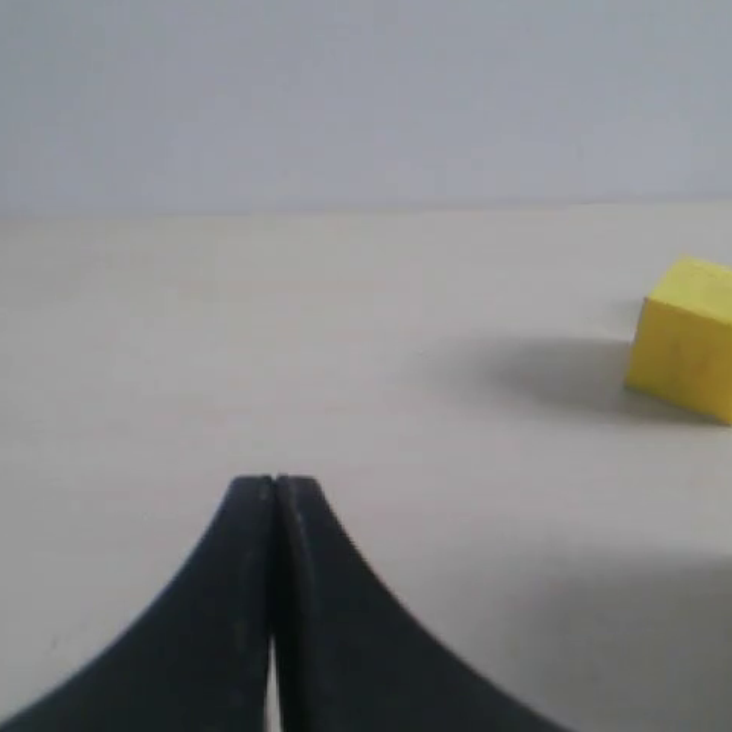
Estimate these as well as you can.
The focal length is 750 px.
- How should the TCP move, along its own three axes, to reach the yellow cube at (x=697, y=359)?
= Right by 22.6 centimetres, down by 8.5 centimetres, forward by 27.5 centimetres.
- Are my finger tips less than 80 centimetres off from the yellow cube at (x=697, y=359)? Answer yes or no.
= Yes.
